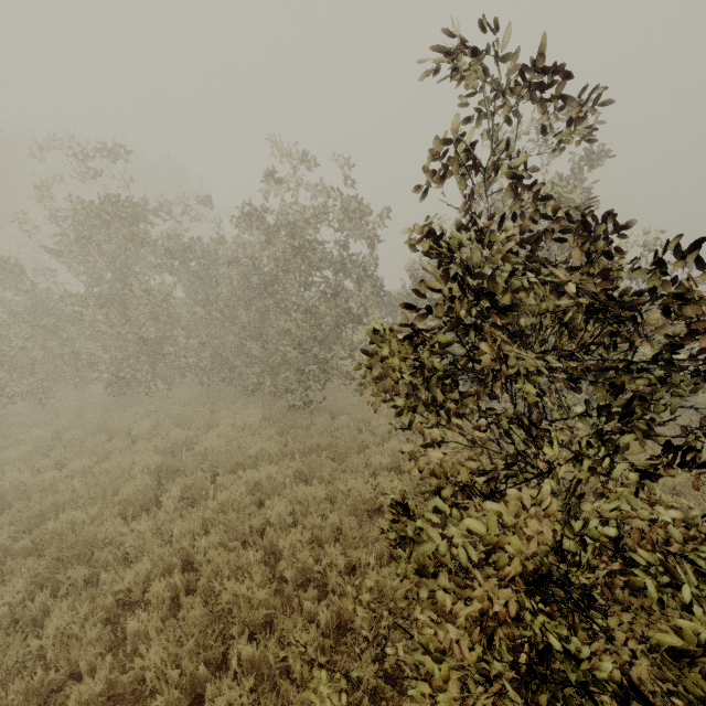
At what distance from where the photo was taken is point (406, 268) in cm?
1048

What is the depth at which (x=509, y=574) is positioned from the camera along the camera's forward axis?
2.56ft

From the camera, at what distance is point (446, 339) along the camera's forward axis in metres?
1.40

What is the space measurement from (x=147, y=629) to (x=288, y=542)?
5.93 feet

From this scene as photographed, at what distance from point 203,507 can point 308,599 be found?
265 cm

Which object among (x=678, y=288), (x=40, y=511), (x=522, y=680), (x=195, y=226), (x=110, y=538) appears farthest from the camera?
(x=195, y=226)

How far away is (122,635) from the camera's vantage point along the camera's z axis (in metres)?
4.25

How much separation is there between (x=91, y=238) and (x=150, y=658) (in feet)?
27.9

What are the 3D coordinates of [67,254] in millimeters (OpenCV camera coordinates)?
(-7605, -2633, 9414)

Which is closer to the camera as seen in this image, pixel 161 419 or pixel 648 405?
pixel 648 405

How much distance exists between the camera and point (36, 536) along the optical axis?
5496 mm

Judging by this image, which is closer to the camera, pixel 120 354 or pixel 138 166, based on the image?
pixel 120 354

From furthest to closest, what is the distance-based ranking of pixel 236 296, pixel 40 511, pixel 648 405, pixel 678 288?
1. pixel 236 296
2. pixel 40 511
3. pixel 648 405
4. pixel 678 288

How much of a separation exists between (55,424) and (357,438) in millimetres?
8411

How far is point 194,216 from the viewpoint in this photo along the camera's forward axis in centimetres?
1081

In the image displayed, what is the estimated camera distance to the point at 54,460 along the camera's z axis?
8.24 m

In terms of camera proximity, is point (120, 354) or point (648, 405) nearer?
point (648, 405)

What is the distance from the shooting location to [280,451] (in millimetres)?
8375

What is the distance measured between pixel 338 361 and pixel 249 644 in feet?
19.9

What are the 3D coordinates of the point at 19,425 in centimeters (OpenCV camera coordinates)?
(-941, 204, 995)

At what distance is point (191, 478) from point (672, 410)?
25.5 feet

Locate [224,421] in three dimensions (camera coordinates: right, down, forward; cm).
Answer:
(-354, 190, 973)

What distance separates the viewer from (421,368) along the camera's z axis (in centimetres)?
198
